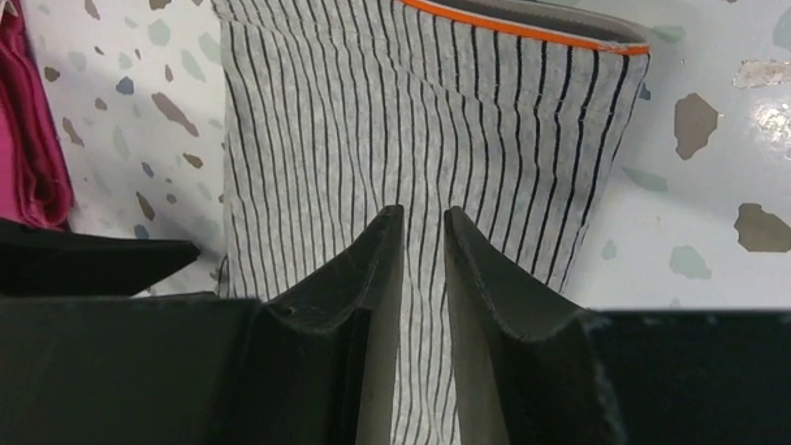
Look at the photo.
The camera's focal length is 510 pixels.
1. What is the depth gap between the gripper fingertips and the pink cloth at <35, 191>, along the approach direction only?
Options: 10.4 centimetres | 21.3 centimetres | 7.3 centimetres | 14.9 centimetres
10.4 centimetres
2. How much do the fingers need to go left or right to get in line with the pink cloth at <35, 191>?
Options: left by 24.7 centimetres | right by 24.7 centimetres
left by 24.7 centimetres
